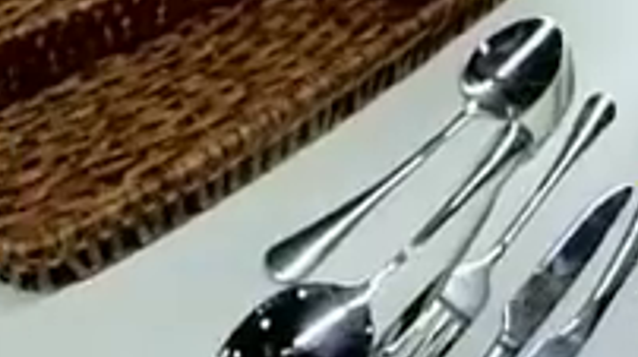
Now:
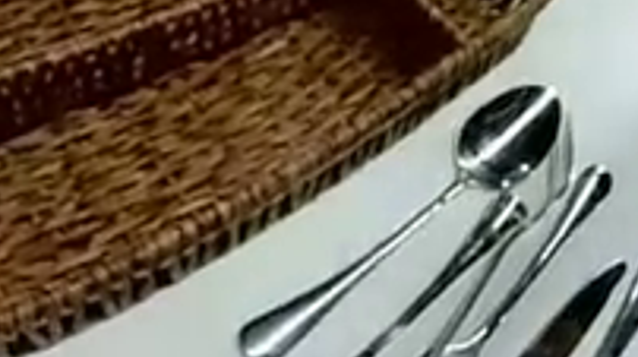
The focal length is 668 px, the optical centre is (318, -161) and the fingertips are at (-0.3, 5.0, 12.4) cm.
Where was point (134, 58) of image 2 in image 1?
[158, 6]
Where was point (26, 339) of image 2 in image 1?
[68, 266]
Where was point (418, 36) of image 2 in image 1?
out of view
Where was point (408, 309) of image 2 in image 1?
[423, 229]
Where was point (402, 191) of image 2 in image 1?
[414, 118]
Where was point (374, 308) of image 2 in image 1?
[391, 228]
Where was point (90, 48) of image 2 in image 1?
out of view
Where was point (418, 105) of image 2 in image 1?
[424, 37]
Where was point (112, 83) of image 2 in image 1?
[138, 31]
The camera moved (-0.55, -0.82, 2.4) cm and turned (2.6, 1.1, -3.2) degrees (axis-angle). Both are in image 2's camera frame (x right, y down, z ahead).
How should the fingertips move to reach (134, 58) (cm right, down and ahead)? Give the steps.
Match in image 1: (158, 6)
Lens distortion: too large to triangulate
Depth by eye ≈ 26.1 cm
Right of the camera ≈ -7.7 cm
Down from the camera ≈ 9.1 cm
From the fingertips = (right, down, depth) − fingertips = (-7.7, 9.1, 26.1) − (-0.3, 5.0, 12.4) = (-7.4, 4.1, 13.7) cm
Between the fingers? no
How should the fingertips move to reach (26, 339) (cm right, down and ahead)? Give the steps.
Match in image 1: (68, 266)
Lens distortion: too large to triangulate
Depth by eye ≈ 15.8 cm
Right of the camera ≈ -9.6 cm
Down from the camera ≈ 16.5 cm
From the fingertips = (right, down, depth) − fingertips = (-9.6, 16.5, 15.8) − (-0.3, 5.0, 12.4) = (-9.3, 11.5, 3.4) cm
Between the fingers? no
